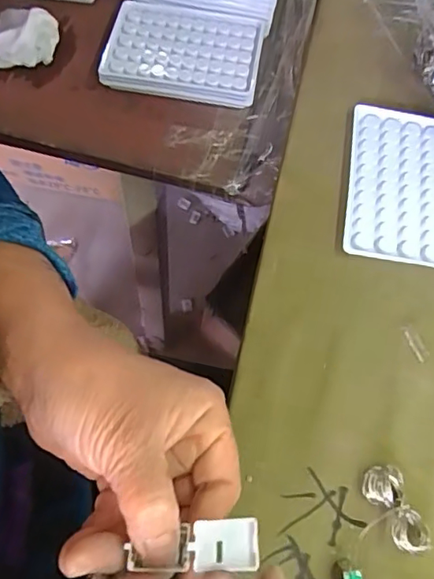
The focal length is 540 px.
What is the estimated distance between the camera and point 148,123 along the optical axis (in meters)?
0.451

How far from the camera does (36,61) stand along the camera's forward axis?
45.4cm

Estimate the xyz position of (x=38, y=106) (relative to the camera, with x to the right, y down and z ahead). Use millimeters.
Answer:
(-150, -153, 450)

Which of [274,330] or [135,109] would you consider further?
[135,109]

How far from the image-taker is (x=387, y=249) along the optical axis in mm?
359

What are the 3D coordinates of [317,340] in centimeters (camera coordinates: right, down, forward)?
(6.3, 3.2, 33.6)

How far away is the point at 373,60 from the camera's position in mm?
427

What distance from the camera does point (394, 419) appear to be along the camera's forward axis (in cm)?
31.9

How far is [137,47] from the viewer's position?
1.496ft

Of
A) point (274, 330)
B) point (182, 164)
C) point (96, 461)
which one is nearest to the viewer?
point (96, 461)

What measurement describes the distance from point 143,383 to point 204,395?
30 millimetres

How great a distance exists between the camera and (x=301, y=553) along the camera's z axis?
0.951ft

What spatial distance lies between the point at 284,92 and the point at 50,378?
33.1 cm

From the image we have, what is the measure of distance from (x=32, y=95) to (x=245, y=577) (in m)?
0.395

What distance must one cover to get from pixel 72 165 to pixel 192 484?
98.9 centimetres

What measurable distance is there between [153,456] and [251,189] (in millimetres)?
261

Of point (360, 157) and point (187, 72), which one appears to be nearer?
point (360, 157)

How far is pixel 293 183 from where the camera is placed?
38.1 cm

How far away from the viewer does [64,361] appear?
242 millimetres

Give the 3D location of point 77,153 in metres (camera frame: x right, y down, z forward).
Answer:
(-0.112, -0.110, 0.434)

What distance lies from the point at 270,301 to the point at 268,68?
230mm

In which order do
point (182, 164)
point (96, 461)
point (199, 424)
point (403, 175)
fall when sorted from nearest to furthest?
point (96, 461) < point (199, 424) < point (403, 175) < point (182, 164)

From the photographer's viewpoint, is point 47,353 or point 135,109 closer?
point 47,353
